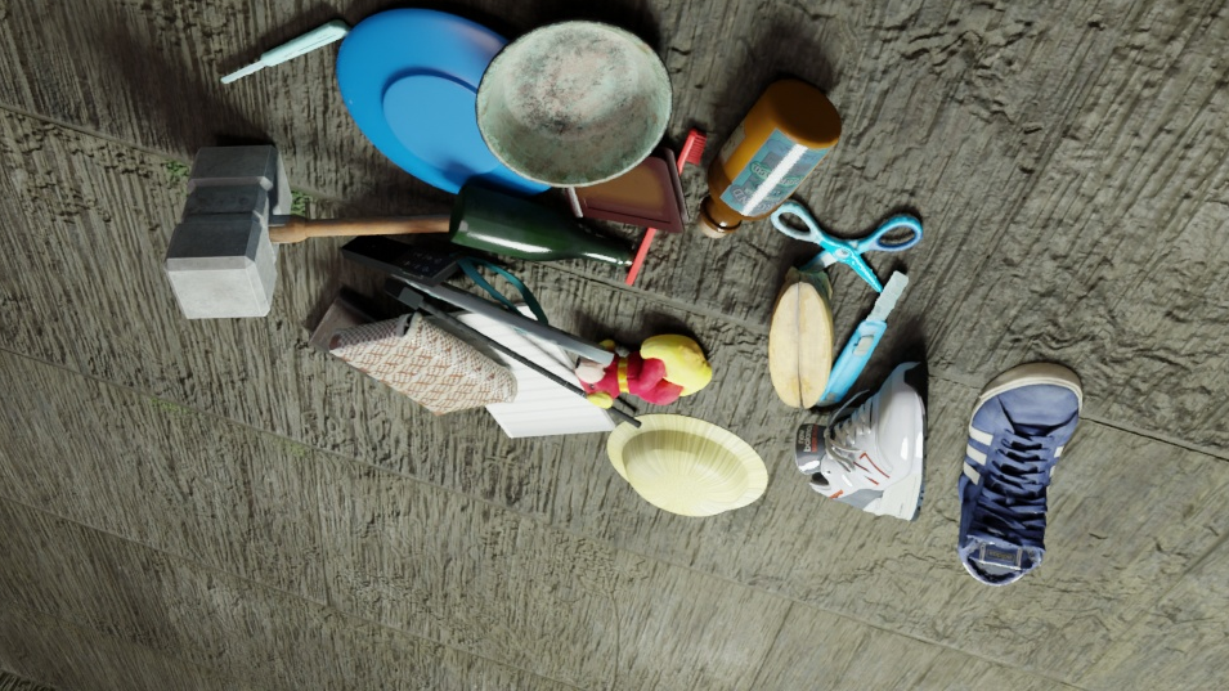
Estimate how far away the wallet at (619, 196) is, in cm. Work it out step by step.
Edges: (567, 190), (680, 190)
Physical size across the view ~ 10.0 cm
Size in pixels = 680 - 567 = 113 px
Focal length ~ 1180 px
Depth = focal length * physical size / size in pixels = 1180 * 10.0 / 113 = 104.4 cm
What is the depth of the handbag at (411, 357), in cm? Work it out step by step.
Edges: (330, 343), (516, 393)
Physical size across the view ~ 20.7 cm
Size in pixels = sqrt((516 - 330)**2 + (393 - 343)**2) = 193 px
Depth = focal length * physical size / size in pixels = 1180 * 20.7 / 193 = 126.6 cm
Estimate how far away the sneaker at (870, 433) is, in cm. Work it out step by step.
Edges: (908, 361), (908, 520)
Physical size across the view ~ 15.7 cm
Size in pixels = 520 - 361 = 159 px
Depth = focal length * physical size / size in pixels = 1180 * 15.7 / 159 = 116.5 cm
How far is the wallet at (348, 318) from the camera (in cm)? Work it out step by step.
Edges: (310, 346), (369, 300)
Physical size across the view ~ 8.5 cm
Size in pixels = sqrt((369 - 310)**2 + (346 - 300)**2) = 75 px
Depth = focal length * physical size / size in pixels = 1180 * 8.5 / 75 = 133.7 cm
